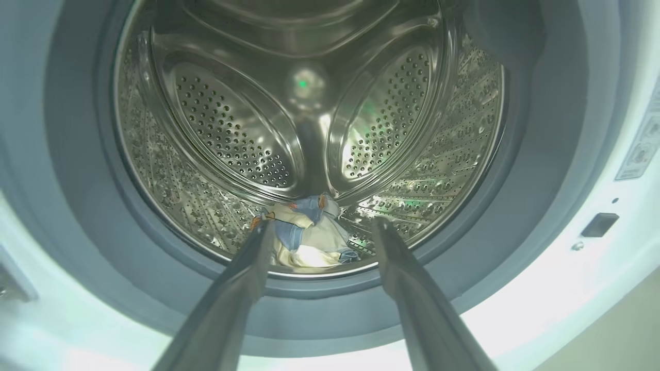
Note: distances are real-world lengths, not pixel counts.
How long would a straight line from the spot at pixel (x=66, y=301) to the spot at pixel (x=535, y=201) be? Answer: 33.7cm
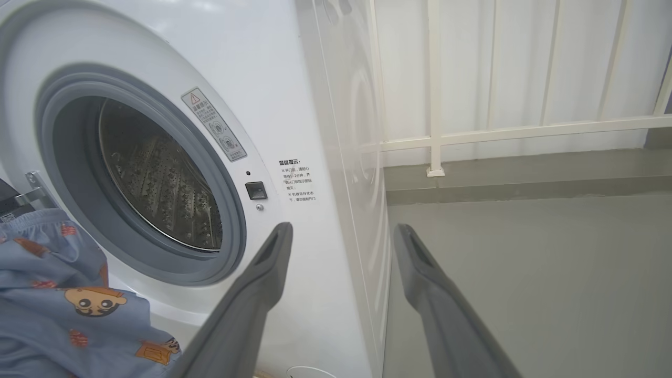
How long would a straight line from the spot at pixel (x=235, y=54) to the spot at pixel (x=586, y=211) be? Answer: 113.1cm
